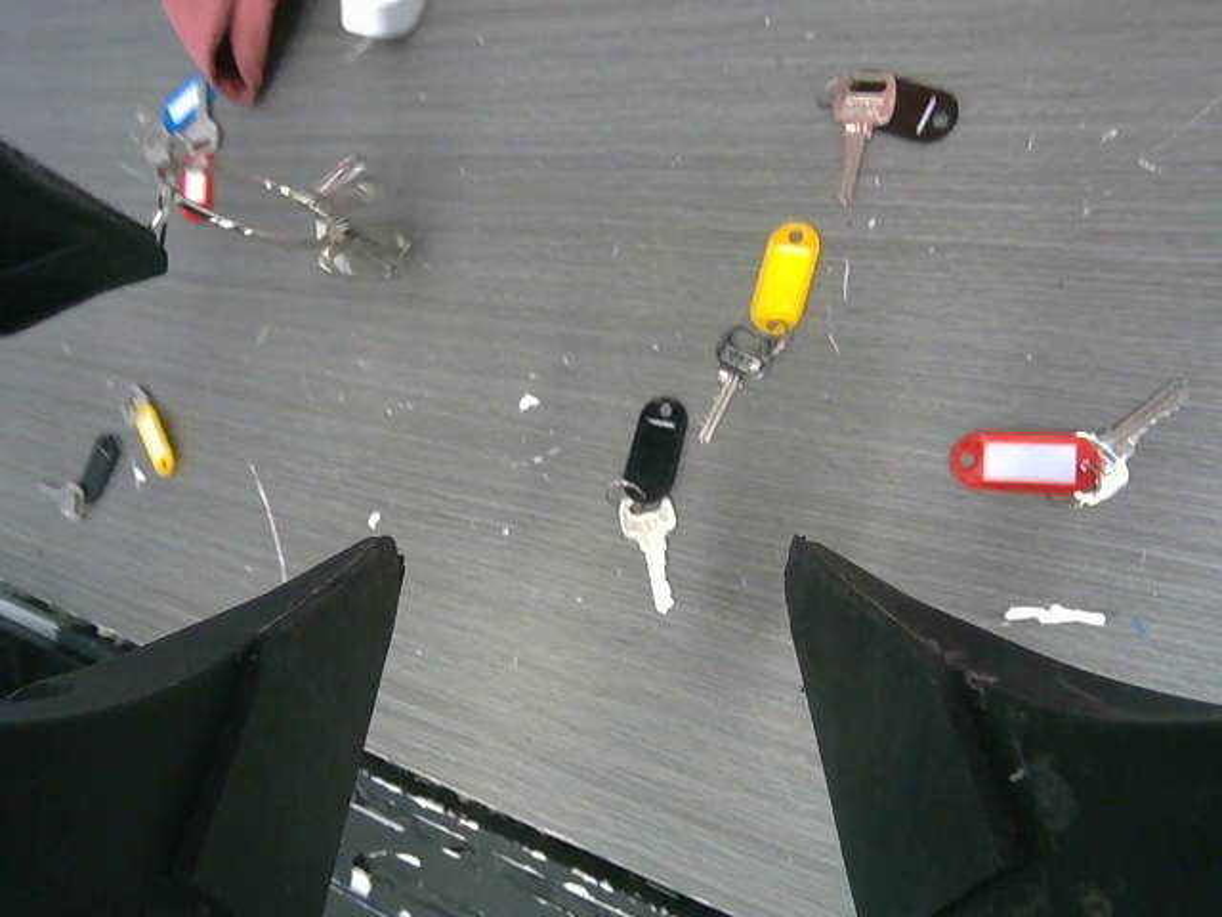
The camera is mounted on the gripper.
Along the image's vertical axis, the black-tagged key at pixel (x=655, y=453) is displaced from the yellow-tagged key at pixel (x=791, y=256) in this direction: down.
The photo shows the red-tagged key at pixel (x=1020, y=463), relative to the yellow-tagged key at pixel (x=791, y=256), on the right.
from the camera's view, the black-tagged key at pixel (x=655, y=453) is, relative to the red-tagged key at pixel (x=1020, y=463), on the left.
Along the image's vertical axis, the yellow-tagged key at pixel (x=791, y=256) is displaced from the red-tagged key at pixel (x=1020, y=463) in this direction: up.
